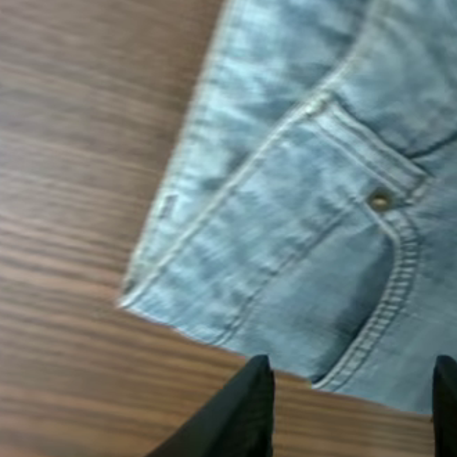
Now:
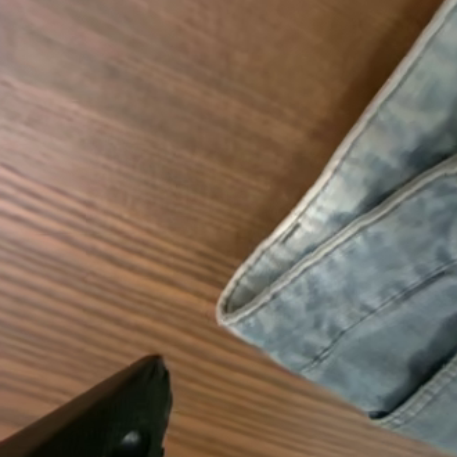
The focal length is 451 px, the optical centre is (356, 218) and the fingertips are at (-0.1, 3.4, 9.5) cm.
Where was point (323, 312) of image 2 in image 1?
[220, 280]
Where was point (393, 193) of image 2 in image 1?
[254, 148]
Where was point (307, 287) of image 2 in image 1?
[196, 256]
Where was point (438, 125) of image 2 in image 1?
[280, 73]
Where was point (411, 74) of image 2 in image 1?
[237, 26]
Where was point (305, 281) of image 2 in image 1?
[192, 251]
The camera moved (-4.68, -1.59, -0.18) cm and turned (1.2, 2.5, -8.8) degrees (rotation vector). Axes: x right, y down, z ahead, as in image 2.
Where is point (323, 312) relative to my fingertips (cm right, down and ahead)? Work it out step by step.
Match in image 1: (220, 280)
Lens distortion: small
Without the rotation = (220, 280) rotated by (-1.2, -2.5, 8.8) degrees = (189, 267)
Parallax in x = 189 - 323 = -134 px
Pixels from centre = 189 - 356 = -167 px
Depth = (focal length * move right - pixels from centre * move ahead) / parallax = (451 * (-4.68) - (-167) * (-0.18)) / (-134) = (-2110.68 - 30.06) / (-134) = -2140.74 / (-134) = 16.0 cm
Right of the camera = (x - centre x) * depth / focal length = (323 - 356) * 16.0 / 451 = -1.2 cm
Down from the camera = (y - centre y) * depth / focal length = (312 - 218) * 16.0 / 451 = 3.3 cm
From the fingertips = (right, down, depth) - fingertips = (-1.2, 3.3, 16.0) - (-0.1, 3.4, 9.5) = (-1.1, -0.1, 6.5) cm
Is that point where the fingertips would close? no
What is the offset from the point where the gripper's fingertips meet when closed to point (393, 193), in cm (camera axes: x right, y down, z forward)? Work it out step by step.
Match in image 1: (254, 148)
Lens distortion: small
Without the rotation = (254, 148) rotated by (-1.2, -2.5, 8.8) degrees = (245, 141)
Parallax in x = 245 - 393 = -148 px
Pixels from centre = 245 - 356 = -111 px
Depth = (focal length * move right - pixels from centre * move ahead) / parallax = (451 * (-4.68) - (-111) * (-0.18)) / (-148) = (-2110.68 - 19.98) / (-148) = -2130.66 / (-148) = 14.4 cm
Right of the camera = (x - centre x) * depth / focal length = (393 - 356) * 14.4 / 451 = 1.2 cm
Down from the camera = (y - centre y) * depth / focal length = (193 - 218) * 14.4 / 451 = -0.8 cm
From the fingertips = (right, down, depth) - fingertips = (1.2, -0.8, 14.4) - (-0.1, 3.4, 9.5) = (1.3, -4.2, 4.9) cm
Is that point where the fingertips would close? no
